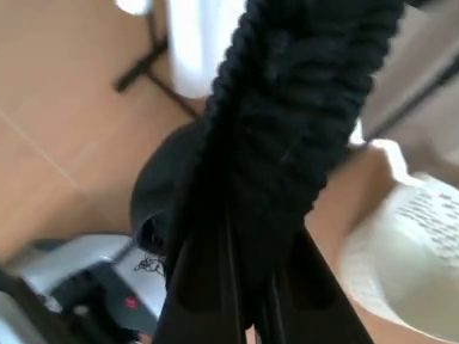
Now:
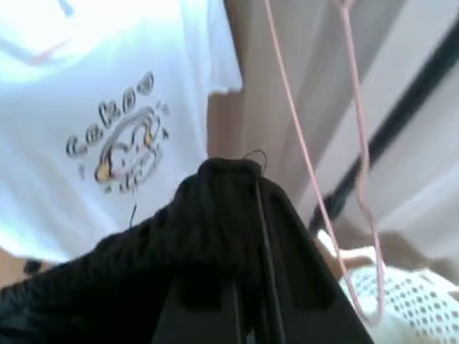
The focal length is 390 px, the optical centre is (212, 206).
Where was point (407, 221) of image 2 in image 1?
out of view
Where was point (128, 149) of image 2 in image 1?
out of view
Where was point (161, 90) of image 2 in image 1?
out of view
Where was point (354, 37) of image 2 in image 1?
out of view
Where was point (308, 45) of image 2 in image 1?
out of view
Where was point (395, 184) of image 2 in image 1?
out of view
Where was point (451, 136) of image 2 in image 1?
out of view
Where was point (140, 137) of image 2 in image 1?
out of view
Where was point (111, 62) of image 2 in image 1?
out of view
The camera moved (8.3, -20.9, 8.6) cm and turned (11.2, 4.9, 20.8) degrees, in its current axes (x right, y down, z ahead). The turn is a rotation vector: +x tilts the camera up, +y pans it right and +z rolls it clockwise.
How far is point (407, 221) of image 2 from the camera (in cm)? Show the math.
Match in image 1: out of view, so can't triangulate
Depth by eye ~ 105.4 cm
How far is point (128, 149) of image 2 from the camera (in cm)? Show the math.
Match in image 1: out of view, so can't triangulate
Depth by eye ~ 66.7 cm
